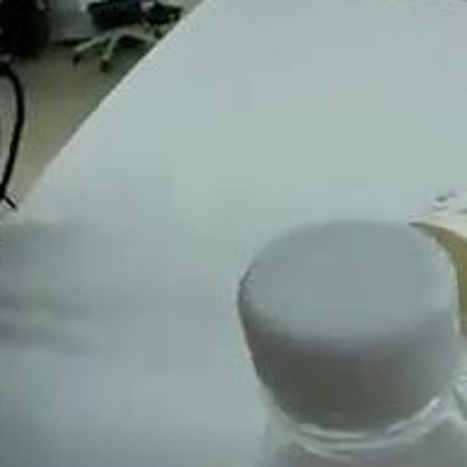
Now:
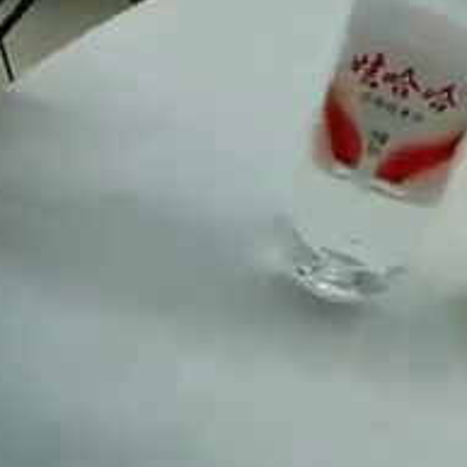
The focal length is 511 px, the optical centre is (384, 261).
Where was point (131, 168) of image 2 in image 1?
[117, 263]
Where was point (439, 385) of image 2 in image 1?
hidden
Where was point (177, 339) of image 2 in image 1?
[169, 378]
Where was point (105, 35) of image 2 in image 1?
[79, 145]
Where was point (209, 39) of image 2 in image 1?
[158, 130]
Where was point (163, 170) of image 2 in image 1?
[140, 259]
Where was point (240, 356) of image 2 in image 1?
[212, 379]
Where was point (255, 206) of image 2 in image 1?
[210, 269]
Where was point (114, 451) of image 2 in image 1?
[140, 457]
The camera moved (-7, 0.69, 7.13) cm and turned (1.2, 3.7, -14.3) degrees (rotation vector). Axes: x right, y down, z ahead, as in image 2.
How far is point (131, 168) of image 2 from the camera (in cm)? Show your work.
Same point in image 1: (117, 263)
Lens distortion: too large to triangulate
Estimated depth ≈ 23.1 cm
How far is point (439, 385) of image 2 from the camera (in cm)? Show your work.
Same point in image 1: hidden, so can't triangulate
Estimated depth ≈ 20.0 cm
